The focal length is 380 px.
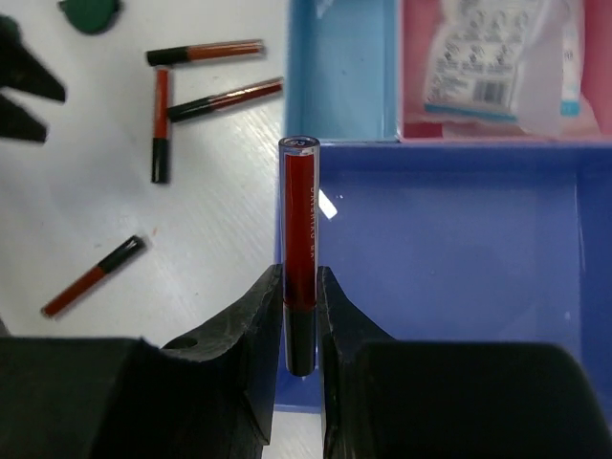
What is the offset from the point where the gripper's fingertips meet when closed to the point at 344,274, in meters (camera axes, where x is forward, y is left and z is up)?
(0.147, -0.030, -0.019)

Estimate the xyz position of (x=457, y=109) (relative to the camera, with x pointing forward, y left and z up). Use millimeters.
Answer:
(246, -94, 77)

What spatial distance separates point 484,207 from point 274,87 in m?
0.195

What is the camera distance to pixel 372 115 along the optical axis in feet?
1.003

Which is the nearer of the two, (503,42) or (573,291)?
(503,42)

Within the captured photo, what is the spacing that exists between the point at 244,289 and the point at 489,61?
0.237 m

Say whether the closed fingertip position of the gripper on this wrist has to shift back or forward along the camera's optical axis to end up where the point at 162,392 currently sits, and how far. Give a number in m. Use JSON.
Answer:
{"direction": "back", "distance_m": 0.110}

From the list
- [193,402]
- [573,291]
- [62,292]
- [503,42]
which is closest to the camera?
[193,402]

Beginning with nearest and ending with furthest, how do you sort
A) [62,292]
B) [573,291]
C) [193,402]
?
[193,402], [573,291], [62,292]

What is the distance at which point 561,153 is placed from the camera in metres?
0.235

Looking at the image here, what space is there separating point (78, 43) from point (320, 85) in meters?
0.233

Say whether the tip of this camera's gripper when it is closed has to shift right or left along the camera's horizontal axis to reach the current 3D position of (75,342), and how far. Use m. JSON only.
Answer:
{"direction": "left", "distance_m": 0.016}

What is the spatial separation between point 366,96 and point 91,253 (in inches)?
10.72

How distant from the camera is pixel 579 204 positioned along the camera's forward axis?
0.919 feet

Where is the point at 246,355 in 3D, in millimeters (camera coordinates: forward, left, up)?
(69, 13, -24)

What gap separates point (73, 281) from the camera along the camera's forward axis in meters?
0.325

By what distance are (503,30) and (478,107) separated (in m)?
0.044

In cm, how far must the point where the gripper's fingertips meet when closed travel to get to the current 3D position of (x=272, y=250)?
16.2

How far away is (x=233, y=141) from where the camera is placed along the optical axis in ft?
1.052

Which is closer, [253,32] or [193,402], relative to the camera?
[193,402]

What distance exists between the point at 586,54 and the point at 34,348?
1.183 feet

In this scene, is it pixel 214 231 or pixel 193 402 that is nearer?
pixel 193 402

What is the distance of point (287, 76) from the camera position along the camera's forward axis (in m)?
0.245

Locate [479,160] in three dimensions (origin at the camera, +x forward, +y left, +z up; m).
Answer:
(0.260, -0.115, 0.046)

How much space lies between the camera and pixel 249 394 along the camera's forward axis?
70 mm

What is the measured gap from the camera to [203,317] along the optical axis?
1.016 ft

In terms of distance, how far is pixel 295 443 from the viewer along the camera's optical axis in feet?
0.961
